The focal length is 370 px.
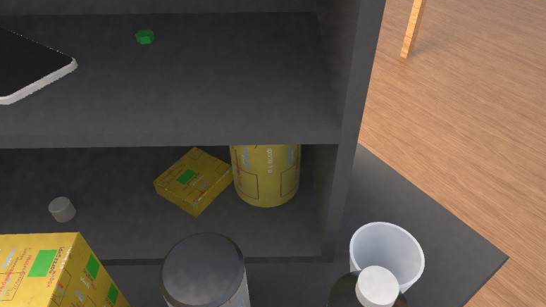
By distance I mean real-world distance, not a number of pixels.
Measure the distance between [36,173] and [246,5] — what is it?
0.379 m

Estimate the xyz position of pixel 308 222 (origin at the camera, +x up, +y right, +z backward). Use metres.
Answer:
(-0.086, 0.045, -0.463)

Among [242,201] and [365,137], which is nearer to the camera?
[242,201]

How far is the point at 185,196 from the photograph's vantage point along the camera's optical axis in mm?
462

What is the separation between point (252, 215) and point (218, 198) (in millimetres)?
55

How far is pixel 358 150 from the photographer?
572mm

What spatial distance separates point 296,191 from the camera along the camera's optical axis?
49.8cm

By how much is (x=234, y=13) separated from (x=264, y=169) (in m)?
0.193

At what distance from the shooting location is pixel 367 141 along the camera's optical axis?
1.514 metres

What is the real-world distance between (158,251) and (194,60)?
0.748ft

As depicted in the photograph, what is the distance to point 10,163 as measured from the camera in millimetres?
543

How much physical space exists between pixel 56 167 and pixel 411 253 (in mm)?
487

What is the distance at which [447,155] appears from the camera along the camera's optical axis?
57.14 inches

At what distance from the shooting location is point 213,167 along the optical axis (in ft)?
1.627

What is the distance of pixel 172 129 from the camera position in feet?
0.962

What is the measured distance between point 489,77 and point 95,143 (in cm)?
200.7

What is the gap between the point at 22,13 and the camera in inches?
17.44

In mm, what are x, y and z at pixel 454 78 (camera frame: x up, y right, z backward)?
(377, 914, -1828)

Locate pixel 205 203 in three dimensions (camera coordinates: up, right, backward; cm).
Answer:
(-6.5, -8.7, -47.5)
